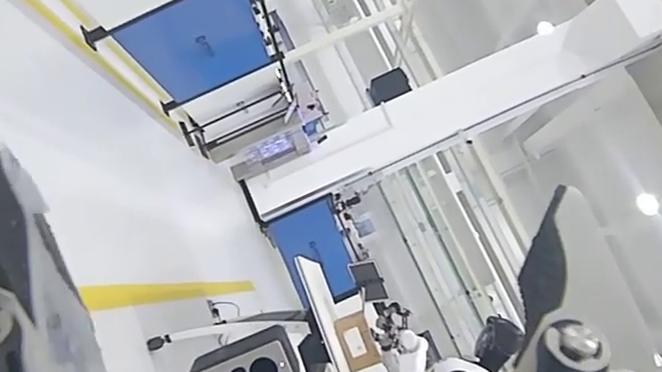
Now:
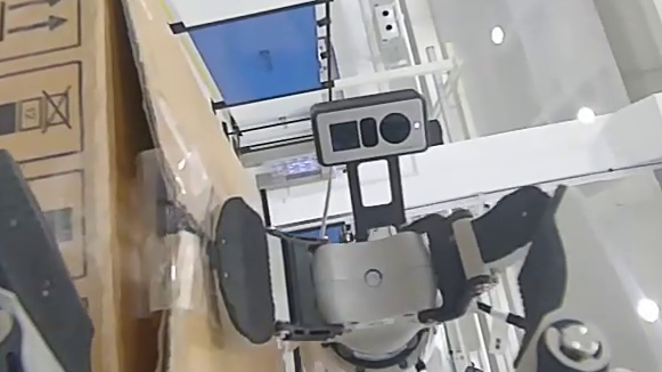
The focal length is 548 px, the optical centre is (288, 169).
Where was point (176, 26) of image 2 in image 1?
[95, 32]
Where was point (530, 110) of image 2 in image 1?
[490, 36]
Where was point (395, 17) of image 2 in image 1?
out of view
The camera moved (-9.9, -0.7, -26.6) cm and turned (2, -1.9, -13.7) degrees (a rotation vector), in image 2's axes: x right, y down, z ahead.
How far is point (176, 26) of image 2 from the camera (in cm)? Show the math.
Same point in image 1: (95, 32)
Lens distortion: small
Without the rotation = (95, 32) rotated by (-2, 1.9, 13.7) degrees = (151, 15)
Disparity in x = 151 − 176 = -25 px
Pixels from centre = 151 − 288 = -137 px
Depth = (focal length × move right − pixels from centre × move ahead) ÷ disparity = (548 × (-9.9) − (-137) × (-26.6)) ÷ (-25) = (-5425.2 − 3644.2) ÷ (-25) = -9069.4 ÷ (-25) = 362.8 cm
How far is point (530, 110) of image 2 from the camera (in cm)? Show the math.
Same point in image 1: (490, 36)
Lens distortion: small
Without the rotation = (490, 36) rotated by (-2, 1.9, 13.7) degrees = (533, 108)
Disparity in x = 533 − 530 = 3 px, too small to triangulate
Depth by eye ≈ 820.9 cm
